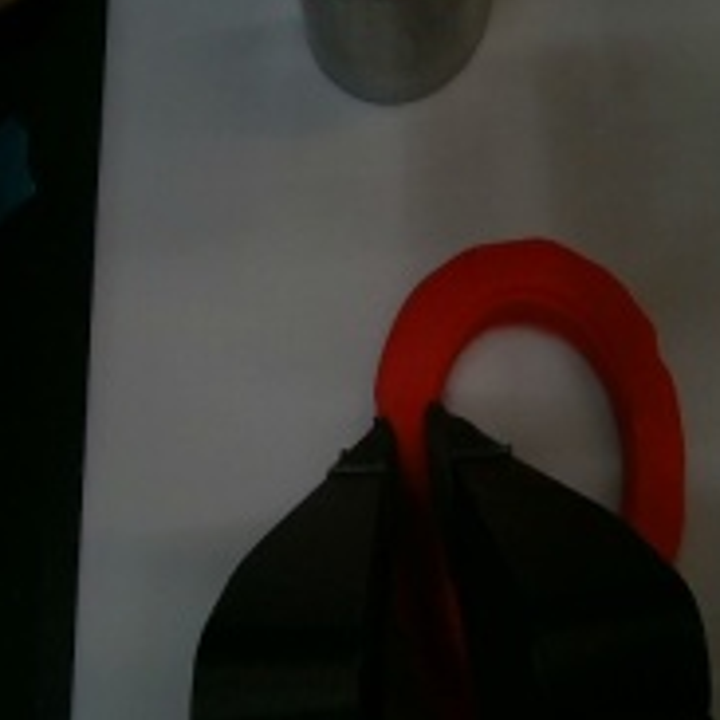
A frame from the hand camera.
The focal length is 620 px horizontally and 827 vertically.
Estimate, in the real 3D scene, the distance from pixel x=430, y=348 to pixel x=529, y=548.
0.06 meters
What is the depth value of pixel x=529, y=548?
0.09 meters
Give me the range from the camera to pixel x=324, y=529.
0.10 meters
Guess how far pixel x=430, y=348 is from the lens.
0.14 meters
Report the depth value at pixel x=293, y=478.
0.15 meters
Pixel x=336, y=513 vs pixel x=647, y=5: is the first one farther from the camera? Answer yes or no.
No
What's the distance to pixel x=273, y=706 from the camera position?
0.07 meters
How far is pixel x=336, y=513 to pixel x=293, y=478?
0.05 meters
